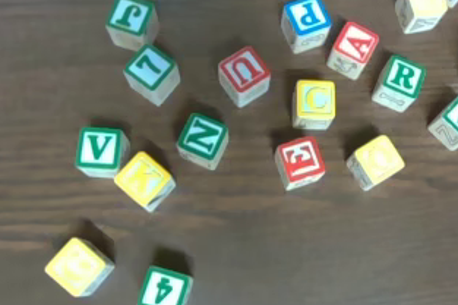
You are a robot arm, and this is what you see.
**Question:** Range to the yellow cube at (147, 182), in inches? Answer in JSON.
**Answer:** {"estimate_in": 13.4}

**Question:** How wide do my fingers need to spread to hold the yellow cube at (147, 182), in inches? Answer in JSON.
**Answer:** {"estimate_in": 1.4}

